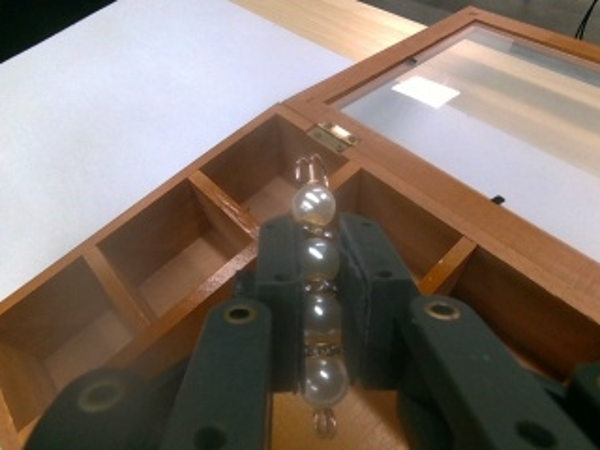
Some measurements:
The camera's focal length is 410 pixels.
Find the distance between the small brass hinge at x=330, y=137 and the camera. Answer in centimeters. 21.5 centimetres, roughly.
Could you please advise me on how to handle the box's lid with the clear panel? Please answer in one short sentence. Please move the lid slowly by its wooden frame and avoid pressing on the clear panel.
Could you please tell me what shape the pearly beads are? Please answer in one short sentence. The pearly beads are round, like little spheres.
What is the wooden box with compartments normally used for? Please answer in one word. Storage
